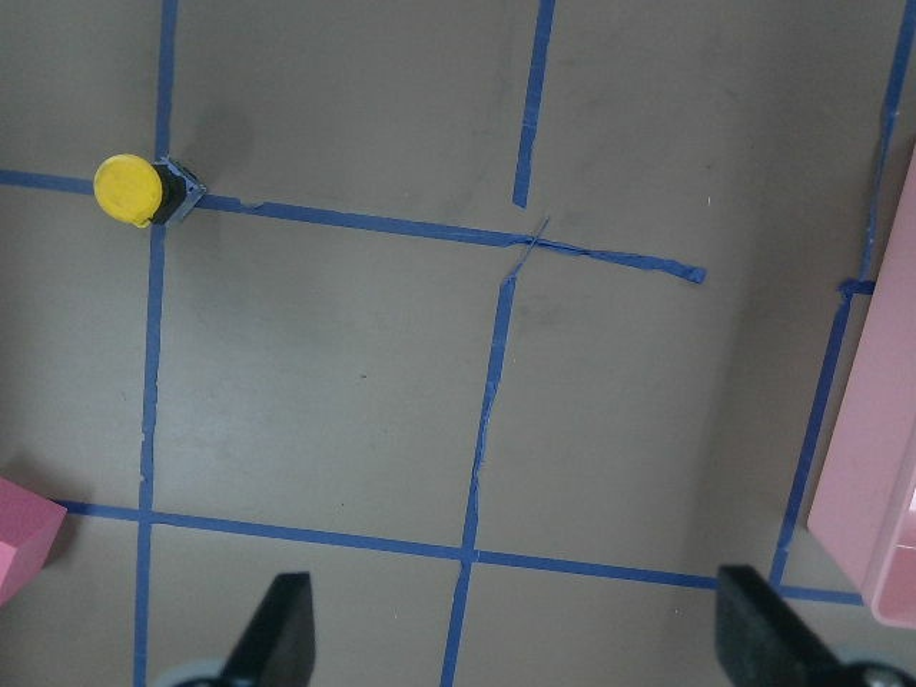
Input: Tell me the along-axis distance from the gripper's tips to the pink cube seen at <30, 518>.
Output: Approx. 29.5 centimeters.
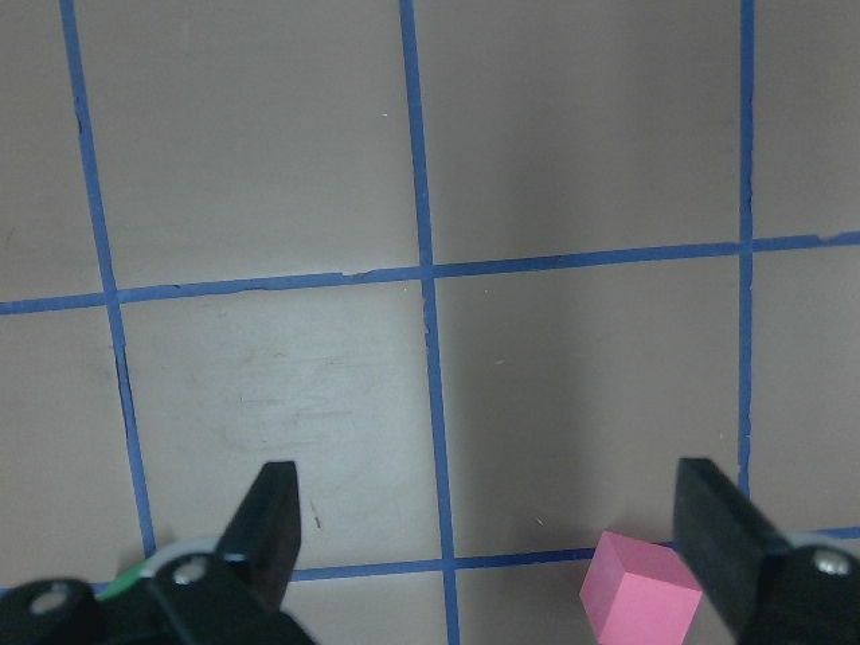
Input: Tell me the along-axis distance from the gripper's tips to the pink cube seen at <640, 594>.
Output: Approx. 25.2 centimeters.
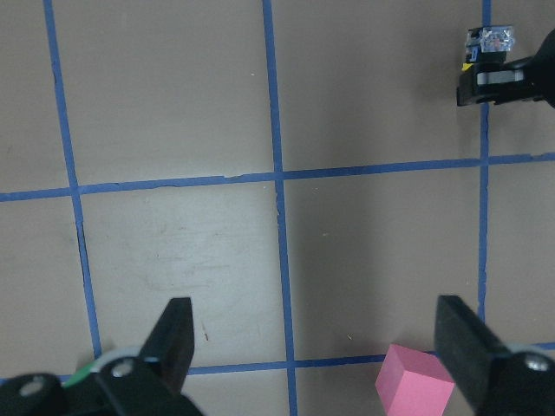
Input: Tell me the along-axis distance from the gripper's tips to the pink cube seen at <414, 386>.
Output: Approx. 25.2 centimeters.
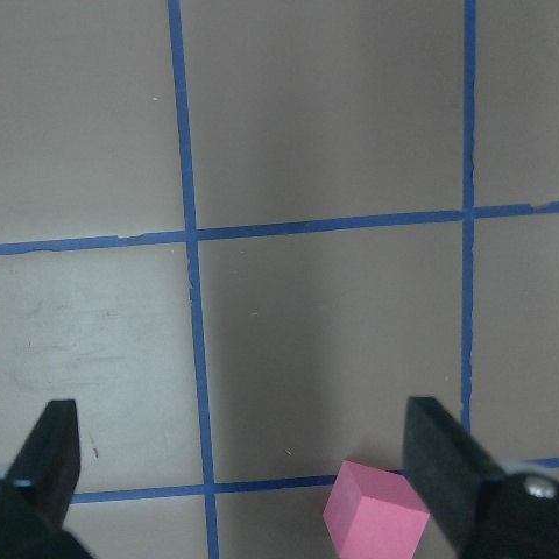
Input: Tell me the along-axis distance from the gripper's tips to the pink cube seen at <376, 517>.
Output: Approx. 25.1 centimeters.
